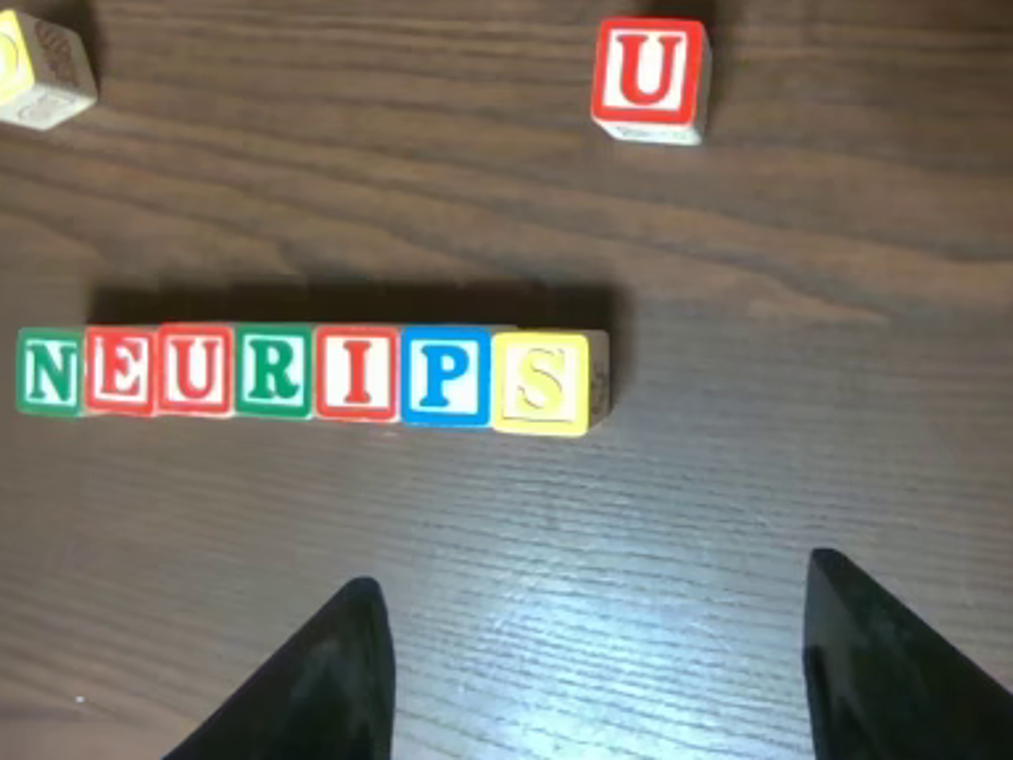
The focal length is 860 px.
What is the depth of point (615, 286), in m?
0.280
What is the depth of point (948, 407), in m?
0.254
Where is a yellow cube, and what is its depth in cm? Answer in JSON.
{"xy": [547, 365], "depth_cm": 25.5}
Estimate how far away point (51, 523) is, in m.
0.341
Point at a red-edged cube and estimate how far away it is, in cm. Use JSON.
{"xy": [652, 51], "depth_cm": 24.5}
